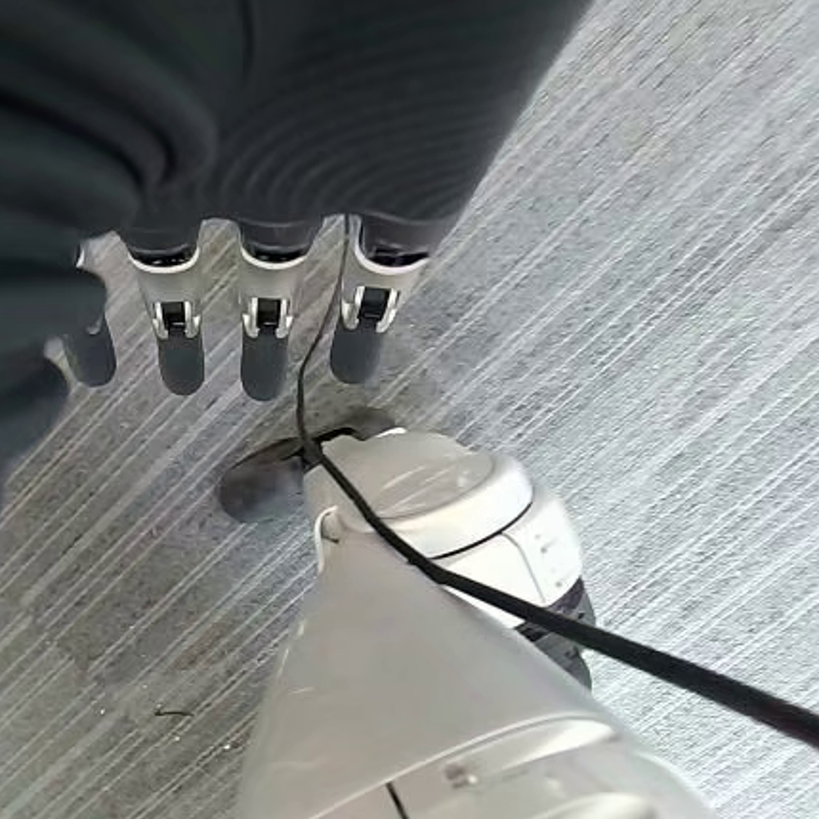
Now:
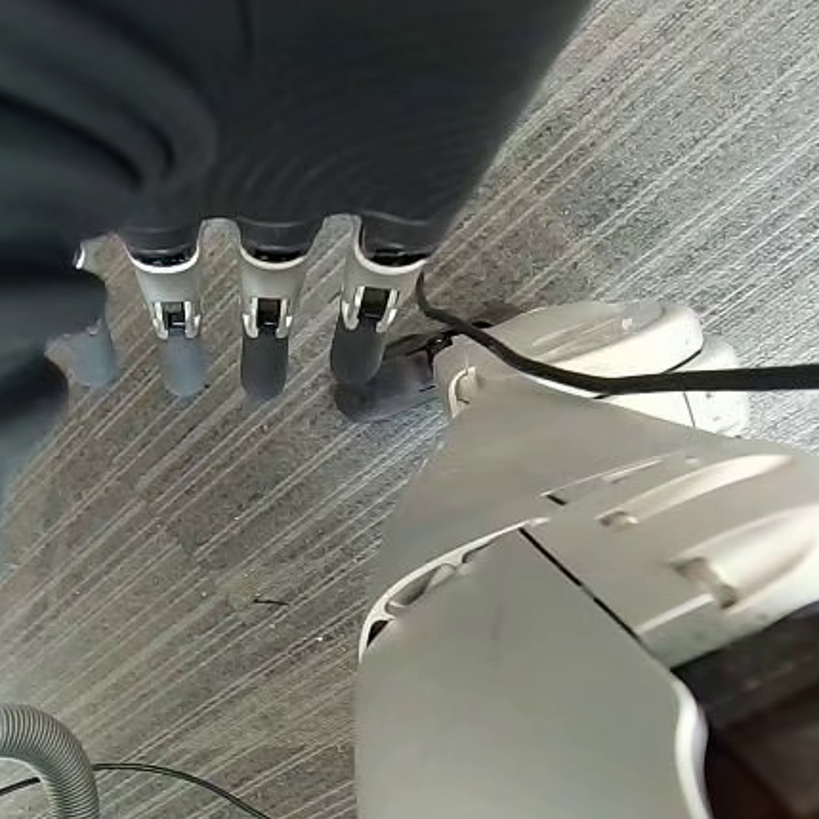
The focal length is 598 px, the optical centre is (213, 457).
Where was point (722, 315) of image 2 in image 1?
[556, 413]
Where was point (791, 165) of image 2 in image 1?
[598, 280]
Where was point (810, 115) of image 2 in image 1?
[609, 237]
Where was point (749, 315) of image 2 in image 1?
[578, 412]
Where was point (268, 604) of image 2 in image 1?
[170, 715]
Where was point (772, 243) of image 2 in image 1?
[590, 348]
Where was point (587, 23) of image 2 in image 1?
hidden
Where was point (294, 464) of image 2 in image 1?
[187, 568]
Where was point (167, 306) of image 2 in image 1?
on the gripper
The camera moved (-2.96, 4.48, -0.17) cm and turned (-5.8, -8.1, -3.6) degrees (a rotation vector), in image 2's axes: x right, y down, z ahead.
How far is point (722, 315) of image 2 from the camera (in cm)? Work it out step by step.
In image 1: (556, 413)
Lens distortion: small
Without the rotation = (556, 413) rotated by (5.8, 8.1, 3.6) degrees = (689, 371)
Shift in y = 371 − 315 = 56 px
Pixels from centre = 371 − 457 = -86 px
Depth = (focal length × move down − pixels from centre × move ahead) ÷ shift = (598 × 4.48 − (-86) × (-0.17)) ÷ 56 = (2679.04 − 14.62) ÷ 56 = 2664.42 ÷ 56 = 47.6 cm
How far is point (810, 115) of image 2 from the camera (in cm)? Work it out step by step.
In image 1: (609, 237)
Lens distortion: too large to triangulate
Depth ≈ 43.5 cm
